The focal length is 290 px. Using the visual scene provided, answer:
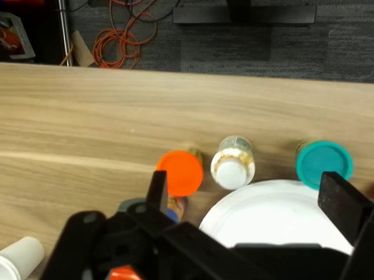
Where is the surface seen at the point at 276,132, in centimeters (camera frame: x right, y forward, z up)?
(10.4, 32.9, 0.9)

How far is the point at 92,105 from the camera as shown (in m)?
0.37

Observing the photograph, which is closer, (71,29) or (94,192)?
(94,192)

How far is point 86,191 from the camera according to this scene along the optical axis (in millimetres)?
397

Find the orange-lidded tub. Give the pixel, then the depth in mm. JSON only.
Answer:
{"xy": [180, 173], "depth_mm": 308}

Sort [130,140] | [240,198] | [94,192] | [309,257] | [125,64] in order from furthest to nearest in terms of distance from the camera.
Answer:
[125,64]
[94,192]
[130,140]
[240,198]
[309,257]

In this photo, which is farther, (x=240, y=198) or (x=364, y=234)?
(x=240, y=198)

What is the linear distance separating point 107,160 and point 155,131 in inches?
3.14

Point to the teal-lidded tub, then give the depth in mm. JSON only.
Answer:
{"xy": [323, 163], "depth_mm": 278}

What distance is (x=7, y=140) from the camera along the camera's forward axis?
0.41 m

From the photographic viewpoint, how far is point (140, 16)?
1398 millimetres

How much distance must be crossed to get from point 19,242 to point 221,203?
0.30 meters

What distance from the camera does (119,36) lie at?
1427mm

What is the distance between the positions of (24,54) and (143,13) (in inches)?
22.81

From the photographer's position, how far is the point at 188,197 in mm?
368

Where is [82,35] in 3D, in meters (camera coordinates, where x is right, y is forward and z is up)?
(-0.536, 1.478, 0.537)

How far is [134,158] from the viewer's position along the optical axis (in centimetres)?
37.2

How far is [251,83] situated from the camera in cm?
32.4

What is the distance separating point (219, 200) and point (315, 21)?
46.57 inches
